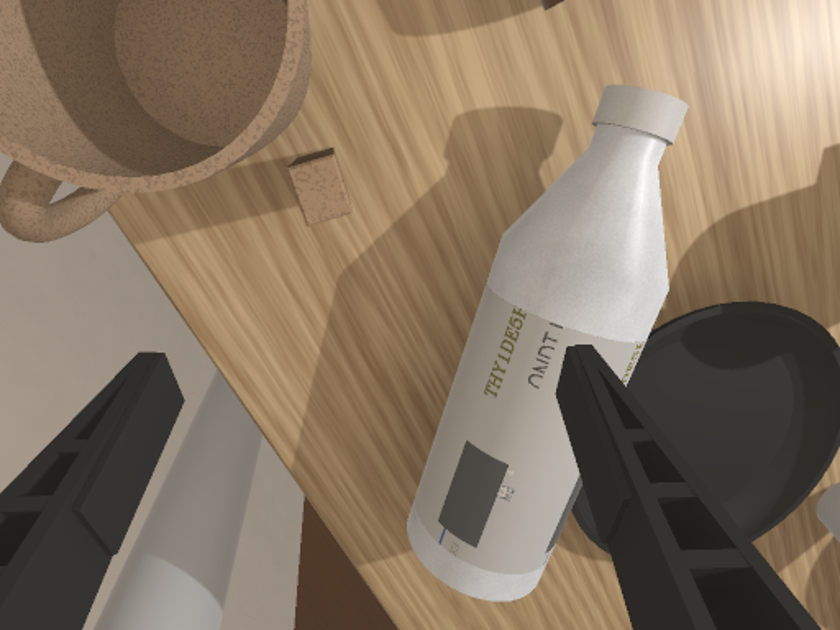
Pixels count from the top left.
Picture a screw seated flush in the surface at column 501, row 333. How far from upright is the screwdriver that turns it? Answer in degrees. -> Approximately 63 deg.
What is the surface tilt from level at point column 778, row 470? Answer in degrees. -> Approximately 24 deg.
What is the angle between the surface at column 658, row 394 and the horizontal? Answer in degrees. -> Approximately 0 deg.
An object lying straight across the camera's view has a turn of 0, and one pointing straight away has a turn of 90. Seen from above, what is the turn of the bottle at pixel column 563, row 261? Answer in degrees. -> Approximately 74 deg.
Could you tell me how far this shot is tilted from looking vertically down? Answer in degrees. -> Approximately 22 deg.
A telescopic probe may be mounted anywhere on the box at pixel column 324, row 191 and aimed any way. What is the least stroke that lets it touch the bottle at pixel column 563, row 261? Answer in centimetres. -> Approximately 6.1 cm.
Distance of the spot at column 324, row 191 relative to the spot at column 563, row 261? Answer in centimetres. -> Approximately 8.4 cm.
